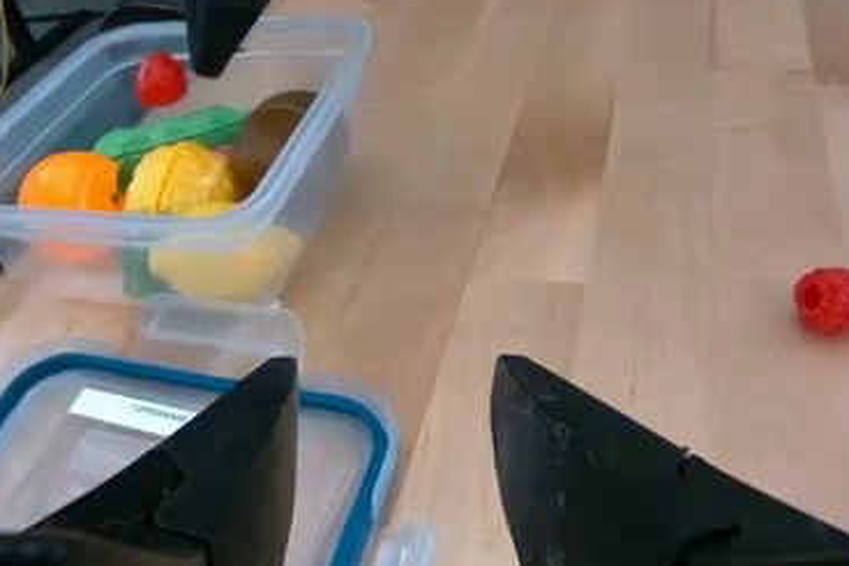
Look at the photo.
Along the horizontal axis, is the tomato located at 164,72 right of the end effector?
No
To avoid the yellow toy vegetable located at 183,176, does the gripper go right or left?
Right
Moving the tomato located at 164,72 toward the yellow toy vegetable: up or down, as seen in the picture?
Down
